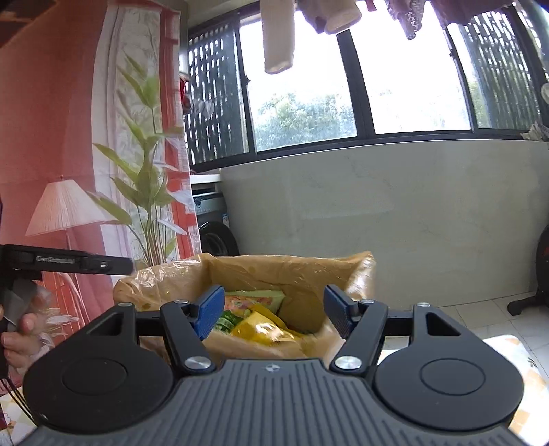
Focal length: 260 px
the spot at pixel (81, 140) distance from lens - 1.7 feet.
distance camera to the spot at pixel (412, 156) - 4.0 feet.
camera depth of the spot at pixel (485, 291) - 3.8 feet.
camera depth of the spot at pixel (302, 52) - 4.6 feet.
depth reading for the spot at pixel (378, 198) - 4.3 feet.
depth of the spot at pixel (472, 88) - 3.5 feet.
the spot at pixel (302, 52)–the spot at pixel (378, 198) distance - 3.5 feet.
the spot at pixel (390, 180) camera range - 4.2 feet.
